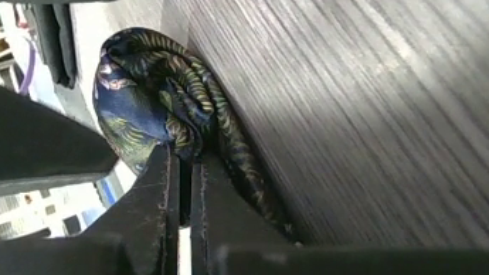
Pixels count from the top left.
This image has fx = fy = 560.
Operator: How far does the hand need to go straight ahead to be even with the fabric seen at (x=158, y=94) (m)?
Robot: 0.009 meters
